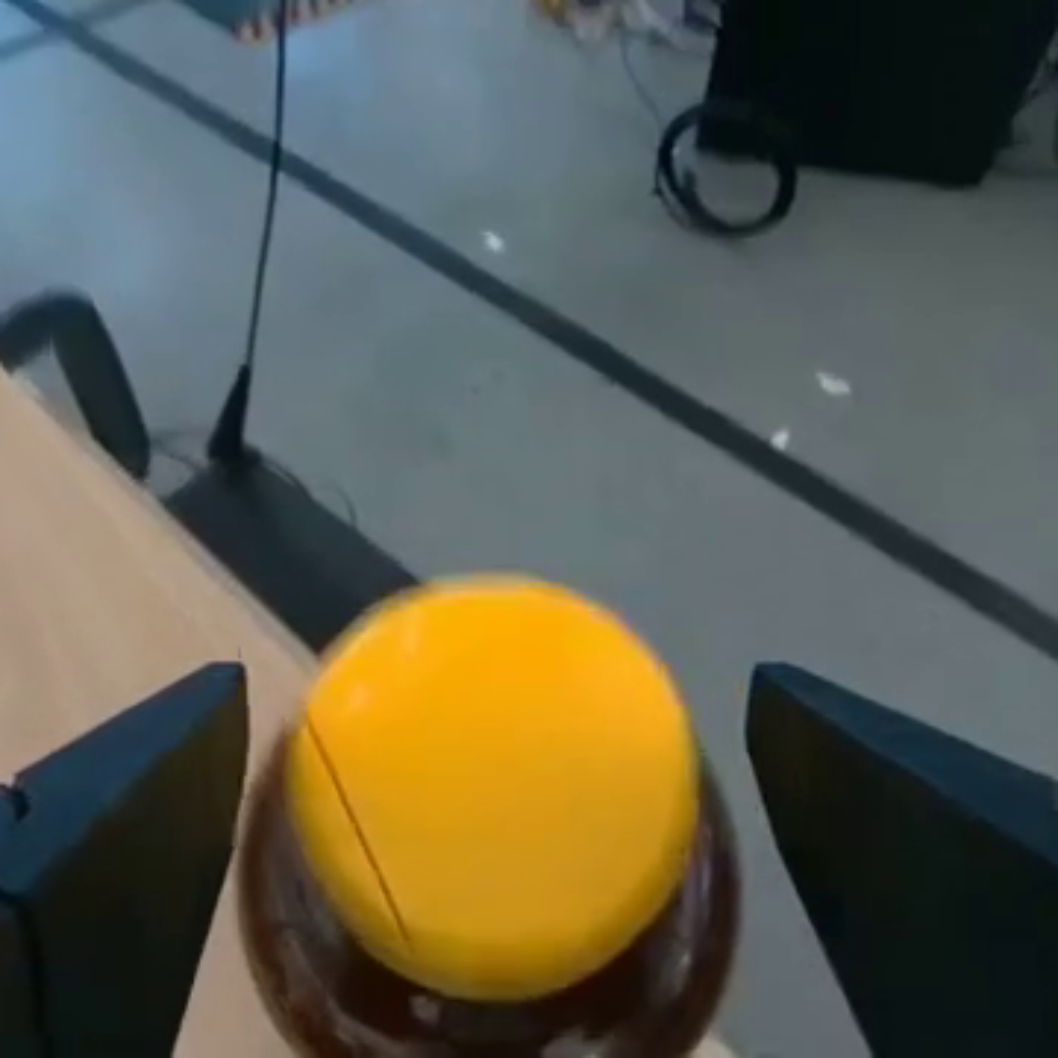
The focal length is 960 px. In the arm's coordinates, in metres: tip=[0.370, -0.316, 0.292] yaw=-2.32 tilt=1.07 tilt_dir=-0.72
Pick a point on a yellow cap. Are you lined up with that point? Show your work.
Yellow cap: pixel (498, 768)
Going straight down, the gripper lands at: (497, 1015)
Error right in the image: about -0.002 m
Error up in the image: about -0.013 m (as if seen from straight overhead; perspective puts the point's pixel above the landing spot)
Image right, in the arm's axes = (cos(yaw), sin(yaw)) = (cos(-2.32), sin(-2.32)) = (-0.681, -0.732)
Image up, in the arm's axes = (-sin(yaw), cos(yaw)) = (0.732, -0.681)
Move = error right * image right + error up * image up = -0.002 * (-0.681, -0.732) + (-0.013) * (0.732, -0.681) = (-0.008, 0.010) m
New position = tip + move = (0.370, -0.316) + (-0.008, 0.010) = (0.362, -0.306) m
Distance to move = sqrt((-0.008)^2 + 0.010^2) = 0.013 m
Lined up (within 0.02 m)? 0.013 < 0.02, so yes
